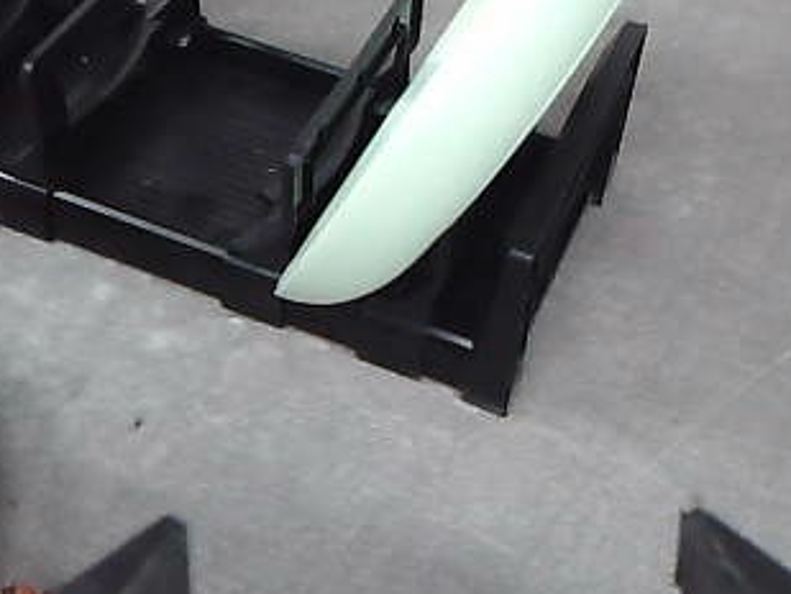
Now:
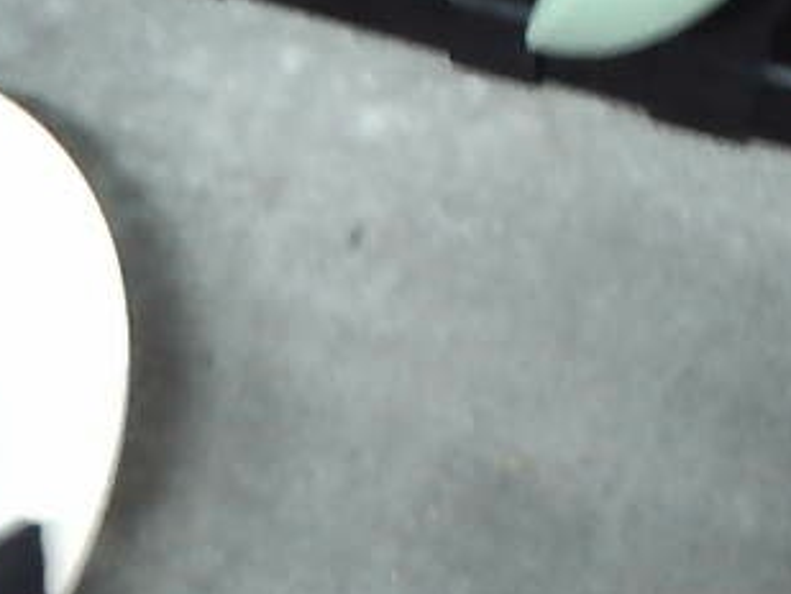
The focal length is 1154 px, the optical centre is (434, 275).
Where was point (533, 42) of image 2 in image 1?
[278, 295]
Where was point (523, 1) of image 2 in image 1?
[276, 269]
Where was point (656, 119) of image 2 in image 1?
[360, 357]
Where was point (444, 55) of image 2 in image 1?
[216, 299]
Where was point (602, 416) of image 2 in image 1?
[304, 555]
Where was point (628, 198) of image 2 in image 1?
[336, 408]
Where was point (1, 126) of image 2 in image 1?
out of view
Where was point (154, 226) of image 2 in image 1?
out of view
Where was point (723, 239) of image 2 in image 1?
[397, 440]
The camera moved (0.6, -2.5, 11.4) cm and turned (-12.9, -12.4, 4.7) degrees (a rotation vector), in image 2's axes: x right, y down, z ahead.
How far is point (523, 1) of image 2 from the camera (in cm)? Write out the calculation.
Same point in image 1: (276, 269)
Lens distortion: small
With the camera's turn undone = (276, 269) rotated by (12.9, 12.4, -4.7) degrees = (516, 8)
Parallax in x = 516 - 523 = -7 px, too small to triangulate
Depth by eye ≈ 26.1 cm
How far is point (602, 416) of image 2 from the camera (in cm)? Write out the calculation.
Same point in image 1: (304, 555)
Lens distortion: small
With the camera's turn undone = (304, 555) rotated by (12.9, 12.4, -4.7) degrees = (568, 289)
Parallax in y = 289 - 416 = -127 px
Pixels from centre = 289 - 275 = 14 px
Depth = (focal length · move down - pixels from centre · move ahead) / parallax = (1154 · (-2.5) - 14 · 11.4) / (-127) = (-2885 - 159.6) / (-127) = -3044.6 / (-127) = 24.0 cm
